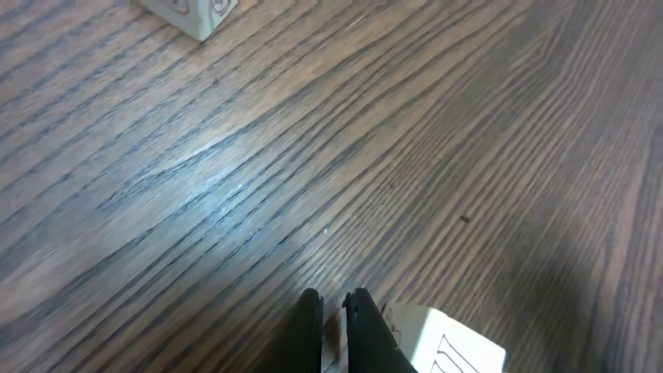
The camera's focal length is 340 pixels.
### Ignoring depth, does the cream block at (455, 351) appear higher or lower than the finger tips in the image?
lower

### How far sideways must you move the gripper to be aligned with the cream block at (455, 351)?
right 35 mm

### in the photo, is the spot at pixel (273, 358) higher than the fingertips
no

